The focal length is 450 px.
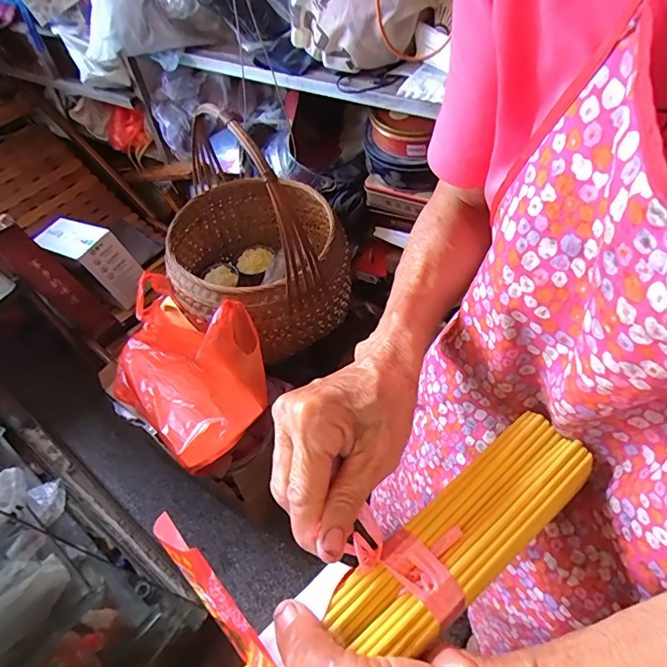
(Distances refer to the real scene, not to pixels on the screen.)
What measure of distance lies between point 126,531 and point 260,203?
893 millimetres

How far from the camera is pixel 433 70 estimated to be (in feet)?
2.694

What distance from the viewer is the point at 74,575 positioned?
594mm

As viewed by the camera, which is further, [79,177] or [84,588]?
[79,177]

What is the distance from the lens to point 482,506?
0.265m

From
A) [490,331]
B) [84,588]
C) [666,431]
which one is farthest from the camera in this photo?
[84,588]

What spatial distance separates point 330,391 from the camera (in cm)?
24.9

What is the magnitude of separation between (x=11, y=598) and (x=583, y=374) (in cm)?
63.6

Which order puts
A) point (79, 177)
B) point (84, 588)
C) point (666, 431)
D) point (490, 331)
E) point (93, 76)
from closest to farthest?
point (666, 431) < point (490, 331) < point (84, 588) < point (93, 76) < point (79, 177)

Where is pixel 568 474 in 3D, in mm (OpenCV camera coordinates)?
(141, 85, 272)

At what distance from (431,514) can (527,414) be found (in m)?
0.098

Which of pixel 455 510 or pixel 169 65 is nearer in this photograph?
pixel 455 510

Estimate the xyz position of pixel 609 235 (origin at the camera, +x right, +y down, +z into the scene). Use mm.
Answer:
(98, -35, 159)

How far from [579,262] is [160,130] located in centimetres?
150.8

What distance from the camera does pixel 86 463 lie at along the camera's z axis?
1.327 metres

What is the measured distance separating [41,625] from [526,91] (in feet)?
2.475

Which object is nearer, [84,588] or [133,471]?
[84,588]

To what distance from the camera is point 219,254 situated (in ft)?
4.243

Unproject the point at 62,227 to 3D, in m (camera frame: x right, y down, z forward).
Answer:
(-0.774, -0.303, 1.294)

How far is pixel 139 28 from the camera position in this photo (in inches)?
41.72

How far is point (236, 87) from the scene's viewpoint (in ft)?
4.469

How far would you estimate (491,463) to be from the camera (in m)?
0.283

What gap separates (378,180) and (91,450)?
3.805 ft
